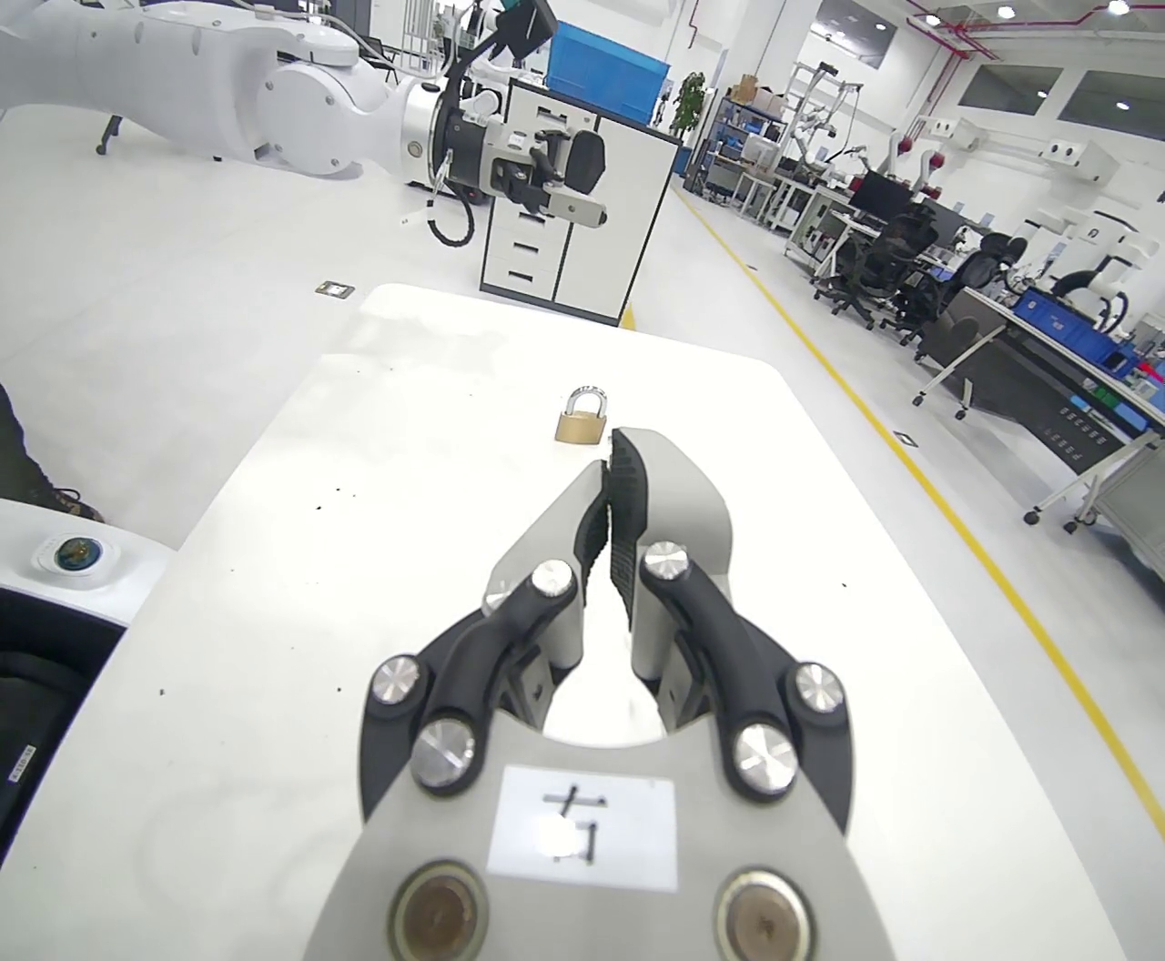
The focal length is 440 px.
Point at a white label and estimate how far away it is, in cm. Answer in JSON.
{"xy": [560, 825], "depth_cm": 5.2}
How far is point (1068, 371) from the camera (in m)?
2.162
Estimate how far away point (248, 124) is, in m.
0.306
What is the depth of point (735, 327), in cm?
289.0
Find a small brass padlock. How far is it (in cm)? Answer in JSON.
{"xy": [576, 425], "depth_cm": 41.9}
